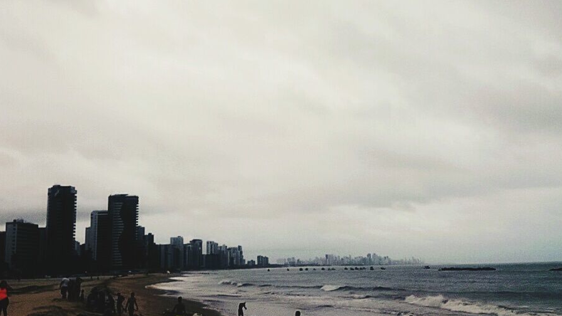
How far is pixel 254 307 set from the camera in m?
58.0

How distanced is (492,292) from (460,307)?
2589cm

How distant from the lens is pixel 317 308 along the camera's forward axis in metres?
55.8

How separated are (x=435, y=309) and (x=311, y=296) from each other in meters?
25.3

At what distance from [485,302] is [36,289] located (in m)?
65.2

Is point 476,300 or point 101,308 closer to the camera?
point 101,308

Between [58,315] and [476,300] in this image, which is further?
[476,300]

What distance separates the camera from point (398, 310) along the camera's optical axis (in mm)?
54371

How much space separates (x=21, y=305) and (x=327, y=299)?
42.2m

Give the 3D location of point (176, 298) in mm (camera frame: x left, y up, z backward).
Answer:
(14075, -18848, -66431)

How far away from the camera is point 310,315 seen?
48585 millimetres

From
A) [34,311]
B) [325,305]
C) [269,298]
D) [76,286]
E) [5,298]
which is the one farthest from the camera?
[269,298]

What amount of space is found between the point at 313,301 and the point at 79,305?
35.0 m

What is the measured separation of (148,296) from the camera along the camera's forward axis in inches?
2849

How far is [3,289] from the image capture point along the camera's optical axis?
25065mm

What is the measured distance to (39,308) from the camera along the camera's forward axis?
3312 cm

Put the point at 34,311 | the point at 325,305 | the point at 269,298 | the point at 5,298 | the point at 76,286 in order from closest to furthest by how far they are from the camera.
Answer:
the point at 5,298, the point at 34,311, the point at 76,286, the point at 325,305, the point at 269,298

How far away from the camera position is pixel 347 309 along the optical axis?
55.1 meters

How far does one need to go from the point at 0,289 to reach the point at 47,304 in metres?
13.3

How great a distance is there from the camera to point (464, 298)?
68.2m

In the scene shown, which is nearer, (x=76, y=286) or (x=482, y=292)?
(x=76, y=286)

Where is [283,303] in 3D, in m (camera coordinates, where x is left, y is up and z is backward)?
(-0.27, -18.53, -63.79)

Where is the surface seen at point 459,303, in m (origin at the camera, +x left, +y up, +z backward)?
(-20.56, -16.82, -58.98)
